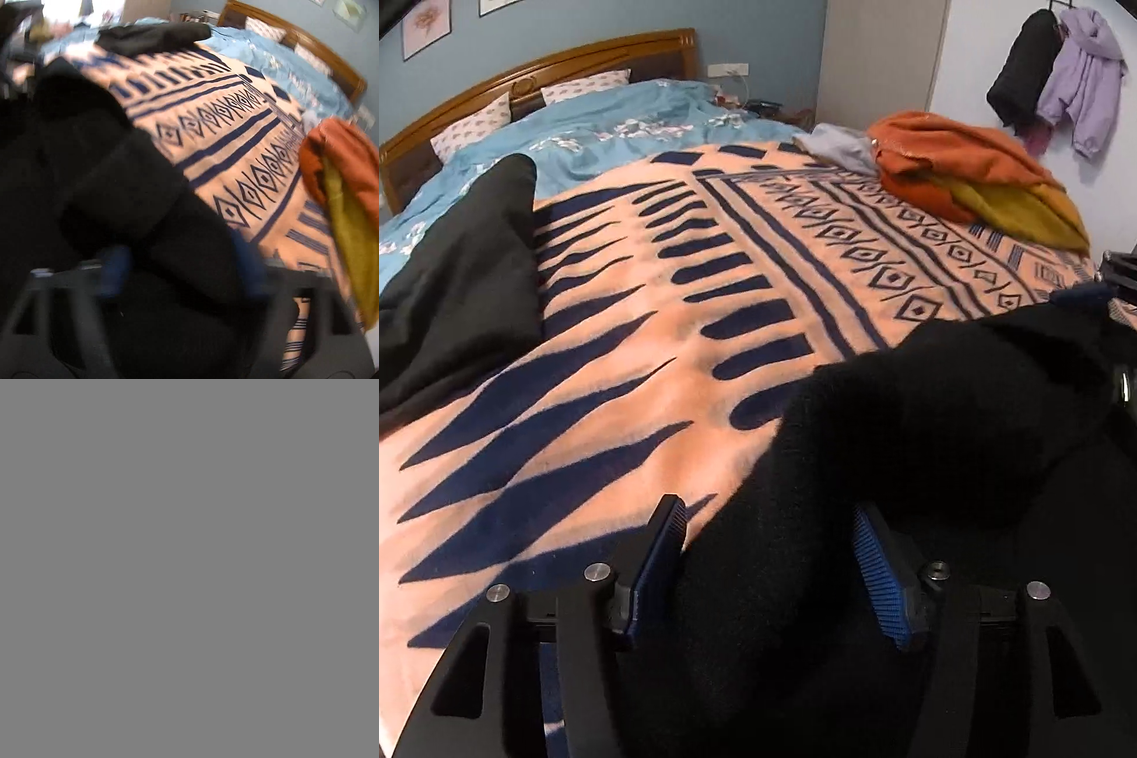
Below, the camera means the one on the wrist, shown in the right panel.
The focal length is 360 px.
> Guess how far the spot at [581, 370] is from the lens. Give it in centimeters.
17.5
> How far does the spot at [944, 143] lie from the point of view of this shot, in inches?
11.4
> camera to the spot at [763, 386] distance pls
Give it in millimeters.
171
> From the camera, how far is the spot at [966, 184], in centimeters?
29.6
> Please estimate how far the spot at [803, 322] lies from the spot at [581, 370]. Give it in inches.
4.8
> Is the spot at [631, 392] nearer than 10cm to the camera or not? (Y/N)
N
